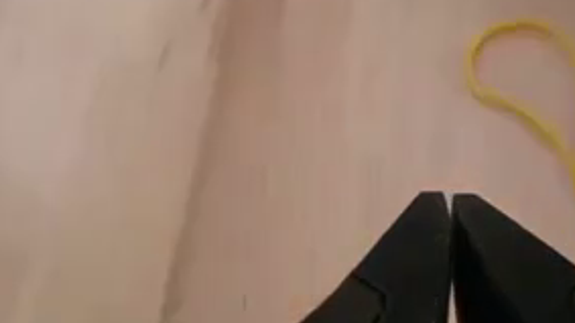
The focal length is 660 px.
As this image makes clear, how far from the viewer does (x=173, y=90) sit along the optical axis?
229 mm

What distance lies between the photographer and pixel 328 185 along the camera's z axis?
0.20m

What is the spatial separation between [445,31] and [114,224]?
0.393 feet

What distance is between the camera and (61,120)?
0.24 metres

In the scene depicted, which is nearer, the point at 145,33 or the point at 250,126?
the point at 250,126

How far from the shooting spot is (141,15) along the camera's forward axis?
247 mm

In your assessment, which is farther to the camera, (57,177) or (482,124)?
(57,177)

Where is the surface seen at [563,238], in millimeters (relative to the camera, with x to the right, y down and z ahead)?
(74, 21, 169)

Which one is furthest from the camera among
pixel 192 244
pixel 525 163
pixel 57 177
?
pixel 57 177

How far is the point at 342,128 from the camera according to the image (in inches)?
7.99

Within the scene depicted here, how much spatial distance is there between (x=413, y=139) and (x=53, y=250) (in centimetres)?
11.5

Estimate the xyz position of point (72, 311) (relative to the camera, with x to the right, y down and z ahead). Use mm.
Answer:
(-61, 43, 206)

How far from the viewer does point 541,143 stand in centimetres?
18.1

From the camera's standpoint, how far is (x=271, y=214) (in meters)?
0.20

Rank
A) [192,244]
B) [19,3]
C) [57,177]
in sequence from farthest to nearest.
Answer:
[19,3] → [57,177] → [192,244]

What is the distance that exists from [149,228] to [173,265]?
0.60 inches

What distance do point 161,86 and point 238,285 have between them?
77 millimetres

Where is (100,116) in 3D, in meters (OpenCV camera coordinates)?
(-0.061, -0.016, 0.233)

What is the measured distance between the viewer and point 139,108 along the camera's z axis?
0.753 ft

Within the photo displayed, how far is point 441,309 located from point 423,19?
0.16m

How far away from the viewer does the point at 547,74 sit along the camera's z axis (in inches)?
7.44

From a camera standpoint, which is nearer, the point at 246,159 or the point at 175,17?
the point at 246,159
